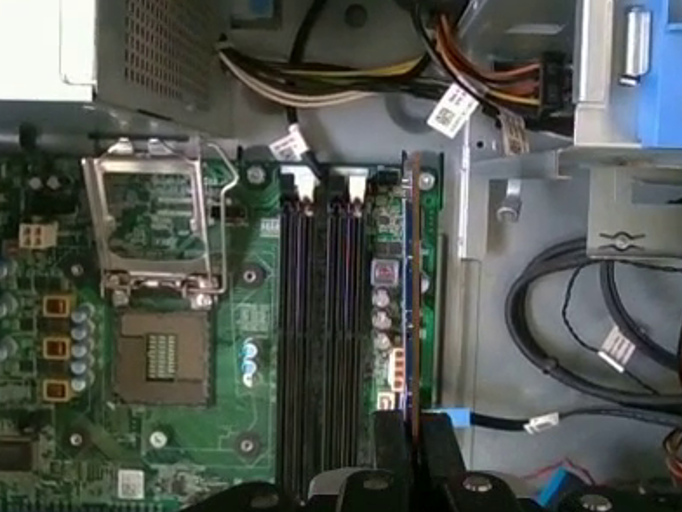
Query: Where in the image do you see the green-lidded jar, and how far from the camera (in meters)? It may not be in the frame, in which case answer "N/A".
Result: N/A
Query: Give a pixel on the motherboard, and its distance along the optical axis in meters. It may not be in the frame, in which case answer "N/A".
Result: <18, 371>, 0.30 m
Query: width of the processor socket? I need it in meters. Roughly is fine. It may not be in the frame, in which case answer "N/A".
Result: I'd say 0.04 m.
